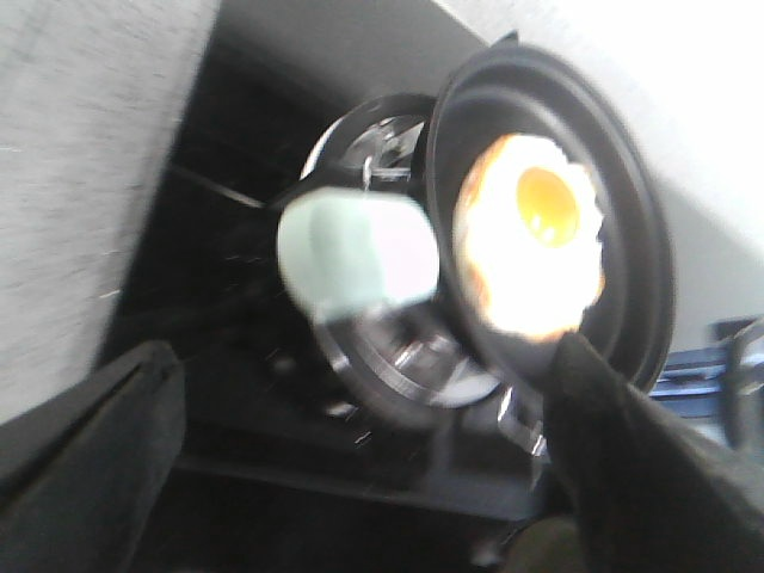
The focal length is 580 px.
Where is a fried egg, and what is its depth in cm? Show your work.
Pixel: (527, 214)
Opposite edges: (524, 135), (531, 339)
Span in pixels = sqrt((531 - 524)^2 + (339 - 135)^2) = 204 px
True span ≈ 9.7 cm
Depth = focal length * true span / span in pixels = 580 * 9.7 / 204 = 27.6 cm
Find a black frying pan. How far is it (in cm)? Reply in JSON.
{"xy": [513, 88], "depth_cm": 27.4}
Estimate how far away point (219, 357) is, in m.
0.238
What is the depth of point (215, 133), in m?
0.261
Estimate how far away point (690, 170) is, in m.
0.602
